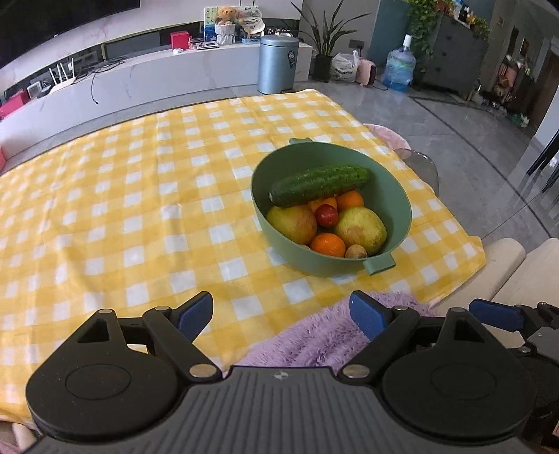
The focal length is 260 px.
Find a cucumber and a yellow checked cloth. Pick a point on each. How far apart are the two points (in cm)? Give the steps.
Cucumber: at (319, 185), depth ≈ 31.9 cm
Yellow checked cloth: at (139, 209), depth ≈ 34.5 cm
Difference in the image plane ≈ 25.6 cm
Depth difference = 34.5 - 31.9 = 2.6 cm
Distance = sqrt(difference in the image plane^2 + depth difference^2) = sqrt(25.6^2 + 2.6^2) = 25.7 cm
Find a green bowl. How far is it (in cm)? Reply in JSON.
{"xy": [394, 195], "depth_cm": 34.4}
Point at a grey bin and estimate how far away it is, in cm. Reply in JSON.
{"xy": [277, 63], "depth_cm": 137.8}
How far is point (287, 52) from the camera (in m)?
1.325
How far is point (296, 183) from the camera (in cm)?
30.8
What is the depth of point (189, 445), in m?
0.035
